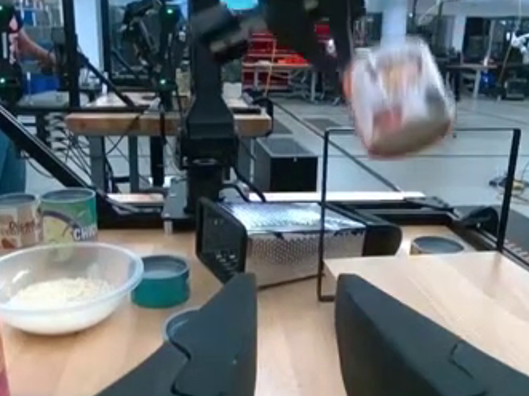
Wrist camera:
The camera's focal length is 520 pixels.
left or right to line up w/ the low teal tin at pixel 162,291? Left
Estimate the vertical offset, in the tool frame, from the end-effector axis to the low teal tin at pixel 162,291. Down 199 millimetres
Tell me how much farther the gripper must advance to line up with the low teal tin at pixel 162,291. 367 millimetres
